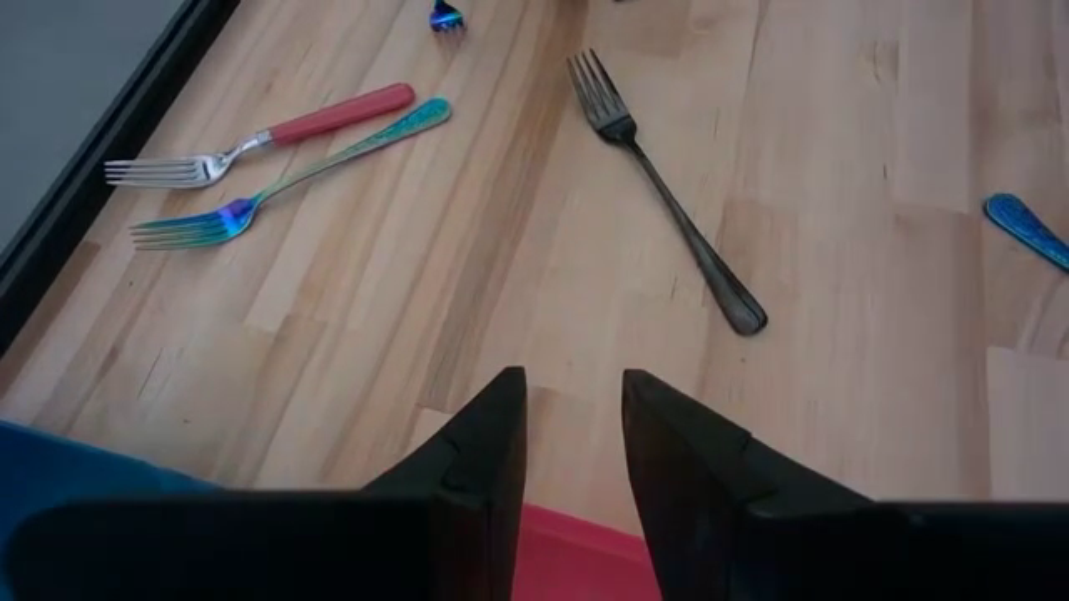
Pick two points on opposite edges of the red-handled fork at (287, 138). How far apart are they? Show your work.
Real size ≈ 19.0 cm
Edge pixels: (115, 185), (407, 106)
Size in pixels = √((407 - 115)² + (185 - 106)²) = 302 px
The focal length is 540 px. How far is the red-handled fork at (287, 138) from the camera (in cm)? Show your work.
Depth = focal length · real size / size in pixels = 540 · 19.0 / 302 = 34.0 cm
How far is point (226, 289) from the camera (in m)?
0.318
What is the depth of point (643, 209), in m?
0.320
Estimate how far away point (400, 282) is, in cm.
31.2
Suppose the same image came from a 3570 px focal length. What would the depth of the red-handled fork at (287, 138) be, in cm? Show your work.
Depth = focal length · real size / size in pixels = 3570 · 19.0 / 302 = 224.6 cm
